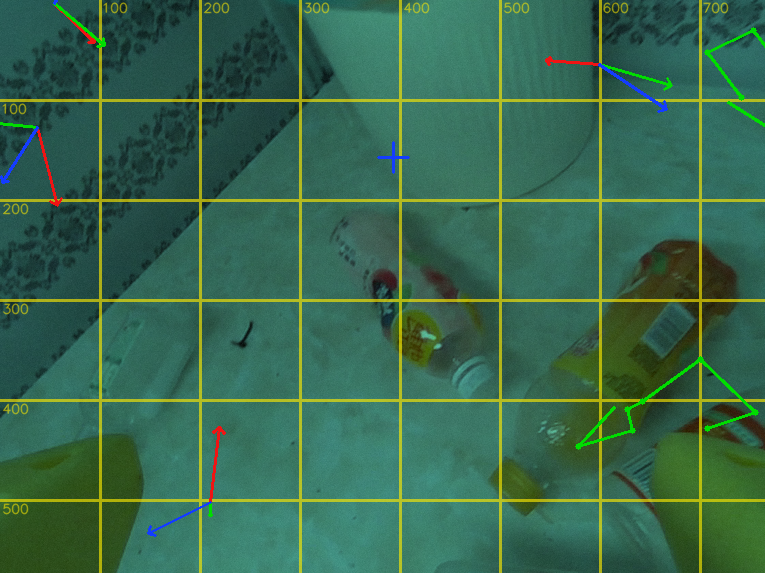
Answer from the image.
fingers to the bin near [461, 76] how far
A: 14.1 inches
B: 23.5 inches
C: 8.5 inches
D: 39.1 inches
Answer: A
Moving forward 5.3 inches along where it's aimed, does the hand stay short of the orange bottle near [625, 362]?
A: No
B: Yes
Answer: B
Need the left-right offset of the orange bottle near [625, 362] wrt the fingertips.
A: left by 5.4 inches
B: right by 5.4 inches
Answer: B
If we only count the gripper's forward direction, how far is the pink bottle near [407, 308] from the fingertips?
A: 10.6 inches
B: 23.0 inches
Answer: A
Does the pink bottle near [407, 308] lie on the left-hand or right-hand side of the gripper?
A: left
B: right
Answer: B
